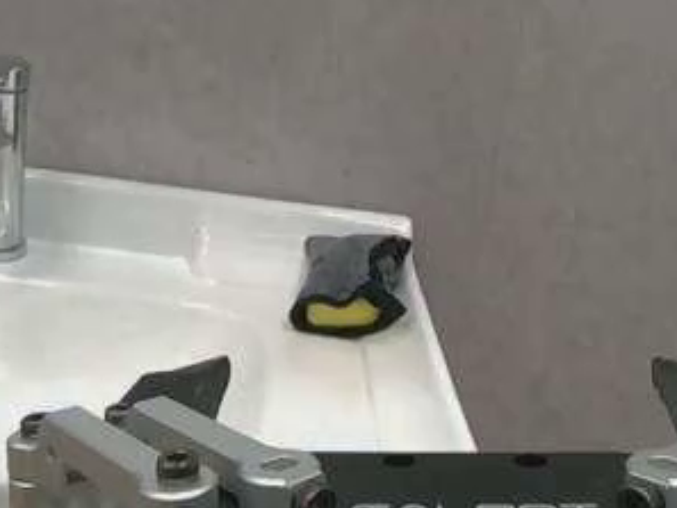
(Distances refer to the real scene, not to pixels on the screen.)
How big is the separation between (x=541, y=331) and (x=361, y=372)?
357 mm

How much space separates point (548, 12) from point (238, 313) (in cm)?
41.5

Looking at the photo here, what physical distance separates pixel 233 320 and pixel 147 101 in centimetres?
23.7

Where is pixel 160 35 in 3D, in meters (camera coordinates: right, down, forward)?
(-0.169, -0.209, 0.843)

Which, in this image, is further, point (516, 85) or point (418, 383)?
point (516, 85)

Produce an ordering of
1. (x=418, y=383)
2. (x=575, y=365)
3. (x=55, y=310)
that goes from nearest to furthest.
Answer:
(x=418, y=383) → (x=55, y=310) → (x=575, y=365)

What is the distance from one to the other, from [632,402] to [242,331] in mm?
482

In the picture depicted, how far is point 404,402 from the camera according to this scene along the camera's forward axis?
0.630 metres

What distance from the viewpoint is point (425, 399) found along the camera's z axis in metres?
0.625

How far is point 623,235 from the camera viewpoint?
0.932m

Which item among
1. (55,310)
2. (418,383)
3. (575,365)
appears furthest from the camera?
(575,365)

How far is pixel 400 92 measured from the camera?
0.876 m

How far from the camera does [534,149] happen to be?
89.8 cm

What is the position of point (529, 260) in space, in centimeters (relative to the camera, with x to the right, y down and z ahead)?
(20.5, 0.6, 94.5)

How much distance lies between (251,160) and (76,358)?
25.9cm

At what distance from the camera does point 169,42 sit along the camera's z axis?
2.778 ft

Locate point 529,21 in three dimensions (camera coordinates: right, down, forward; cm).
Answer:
(18.8, -23.0, 85.0)

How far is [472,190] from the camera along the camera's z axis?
3.003 feet

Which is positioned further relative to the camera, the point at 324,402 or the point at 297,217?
the point at 297,217

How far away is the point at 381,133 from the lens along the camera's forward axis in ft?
2.923

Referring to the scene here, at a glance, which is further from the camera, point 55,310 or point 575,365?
point 575,365

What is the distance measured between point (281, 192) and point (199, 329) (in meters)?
0.187

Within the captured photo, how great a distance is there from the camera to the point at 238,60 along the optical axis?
2.814 ft
